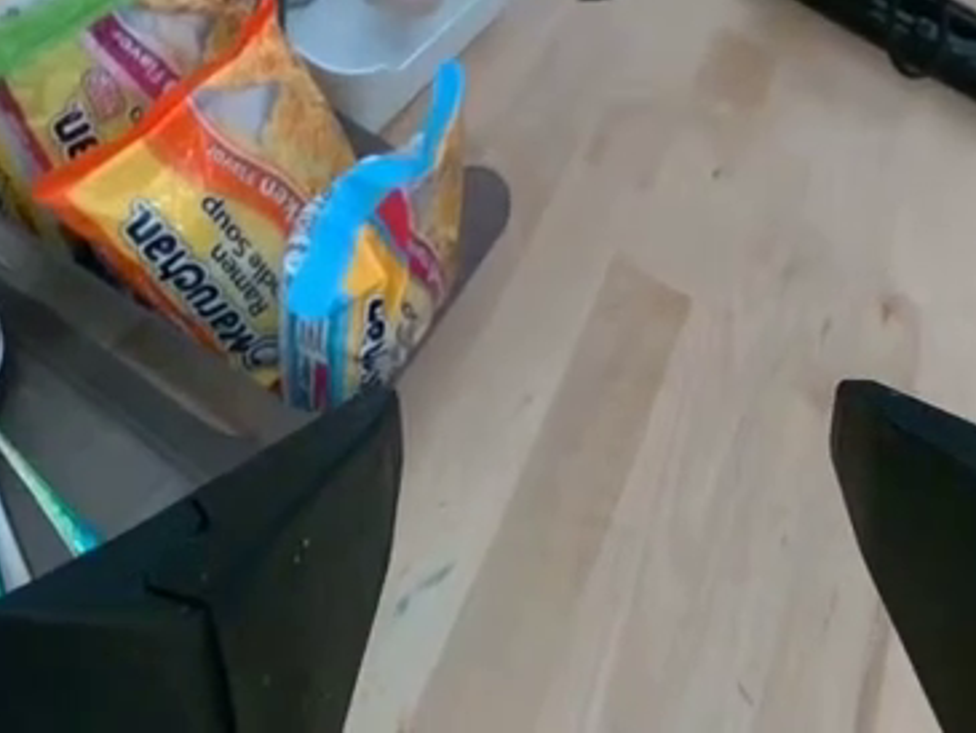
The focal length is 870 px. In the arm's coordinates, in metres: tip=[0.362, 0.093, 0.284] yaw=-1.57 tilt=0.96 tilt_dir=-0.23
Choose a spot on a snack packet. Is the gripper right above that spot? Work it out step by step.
Snack packet: pixel (373, 252)
Spot straight below the gripper: (337, 687)
Error right in the image ≈ -0.016 m (measured parallel to the ground, though from here the point appears right of the landing spot)
Error up in the image ≈ 0.125 m
Image right, in the arm's axes = (cos(yaw), sin(yaw)) = (cos(-1.57), sin(-1.57)) = (0.001, -1.000)
Image up, in the arm's axes = (-sin(yaw), cos(yaw)) = (1.000, 0.001)
Move = error right × image right + error up × image up = -0.016 × (0.001, -1.000) + 0.125 × (1.000, 0.001) = (0.125, 0.016) m
New position = tip + move = (0.362, 0.093) + (0.125, 0.016) = (0.487, 0.109) m
Distance to move = √(0.125² + 0.016²) = 0.126 m
Lined up (within 0.02 m)? 0.126 ≥ 0.02, so no
